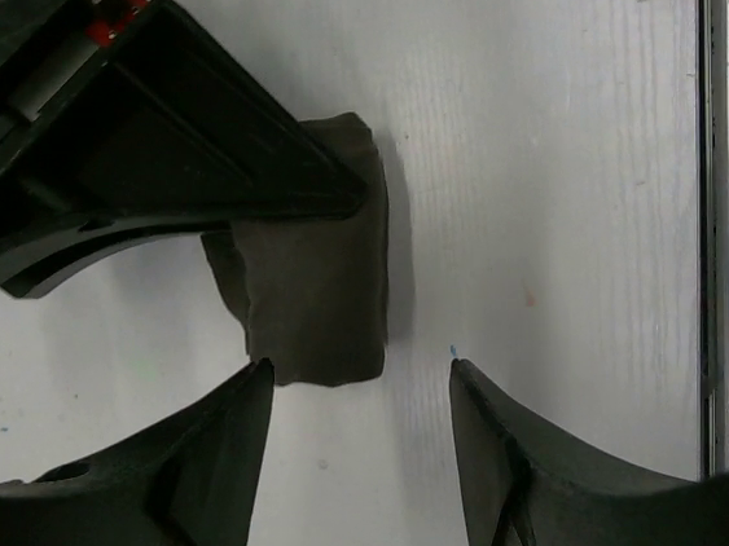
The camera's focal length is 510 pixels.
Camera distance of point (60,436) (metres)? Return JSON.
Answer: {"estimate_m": 0.278}
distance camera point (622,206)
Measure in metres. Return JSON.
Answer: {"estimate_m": 0.165}
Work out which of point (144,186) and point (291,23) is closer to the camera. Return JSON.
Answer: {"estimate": "point (144,186)"}
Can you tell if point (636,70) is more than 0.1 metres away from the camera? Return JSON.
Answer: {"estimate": true}
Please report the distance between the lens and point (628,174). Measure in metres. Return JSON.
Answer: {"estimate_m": 0.163}
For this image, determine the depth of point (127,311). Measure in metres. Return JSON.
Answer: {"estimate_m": 0.249}
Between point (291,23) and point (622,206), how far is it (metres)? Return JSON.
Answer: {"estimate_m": 0.142}
